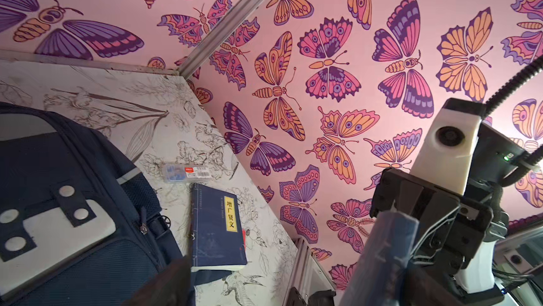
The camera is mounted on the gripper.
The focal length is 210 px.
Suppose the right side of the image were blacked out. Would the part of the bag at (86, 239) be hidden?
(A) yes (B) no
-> B
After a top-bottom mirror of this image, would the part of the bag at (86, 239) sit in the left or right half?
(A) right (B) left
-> B
